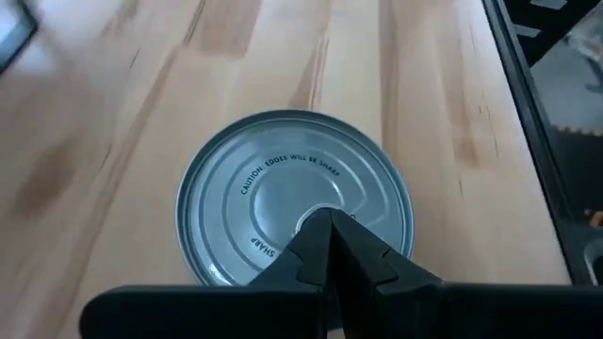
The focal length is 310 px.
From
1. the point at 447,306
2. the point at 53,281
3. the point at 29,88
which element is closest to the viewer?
the point at 447,306

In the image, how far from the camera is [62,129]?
139mm

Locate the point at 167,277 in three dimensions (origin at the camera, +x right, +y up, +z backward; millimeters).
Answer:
(-52, -40, -116)

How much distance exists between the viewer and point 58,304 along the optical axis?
107 mm

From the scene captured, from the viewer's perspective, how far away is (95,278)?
0.369 feet

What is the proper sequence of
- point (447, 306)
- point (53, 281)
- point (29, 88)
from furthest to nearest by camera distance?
point (29, 88) → point (53, 281) → point (447, 306)

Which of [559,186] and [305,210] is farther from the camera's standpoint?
[559,186]

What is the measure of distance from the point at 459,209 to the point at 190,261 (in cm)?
12.2

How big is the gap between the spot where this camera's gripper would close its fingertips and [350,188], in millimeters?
19

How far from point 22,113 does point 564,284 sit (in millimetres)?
260

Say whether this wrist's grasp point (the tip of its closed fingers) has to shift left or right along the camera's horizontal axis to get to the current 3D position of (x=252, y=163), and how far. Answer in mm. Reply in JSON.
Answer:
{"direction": "left", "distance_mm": 30}

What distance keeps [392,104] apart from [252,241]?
4.43 inches

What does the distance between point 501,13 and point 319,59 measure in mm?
155

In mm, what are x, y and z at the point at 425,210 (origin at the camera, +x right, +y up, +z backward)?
(58, -18, -144)

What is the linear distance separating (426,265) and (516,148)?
0.309 ft

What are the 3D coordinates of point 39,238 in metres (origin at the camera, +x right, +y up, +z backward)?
(-0.102, -0.026, -0.116)

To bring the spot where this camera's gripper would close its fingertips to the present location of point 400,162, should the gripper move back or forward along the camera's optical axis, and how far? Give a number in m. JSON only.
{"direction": "forward", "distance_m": 0.045}

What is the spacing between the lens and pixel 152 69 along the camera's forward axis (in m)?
0.162

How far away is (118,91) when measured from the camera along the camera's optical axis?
6.01 inches

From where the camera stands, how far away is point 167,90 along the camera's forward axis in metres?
0.157

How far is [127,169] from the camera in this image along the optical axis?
134mm

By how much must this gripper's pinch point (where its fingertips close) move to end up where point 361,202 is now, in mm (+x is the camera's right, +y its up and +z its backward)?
(13, 7, -11)

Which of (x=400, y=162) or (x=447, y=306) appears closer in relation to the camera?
(x=447, y=306)

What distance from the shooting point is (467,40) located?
211 millimetres

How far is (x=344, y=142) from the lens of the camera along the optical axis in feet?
0.408

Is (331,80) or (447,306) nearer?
(447,306)

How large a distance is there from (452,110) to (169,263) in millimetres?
167
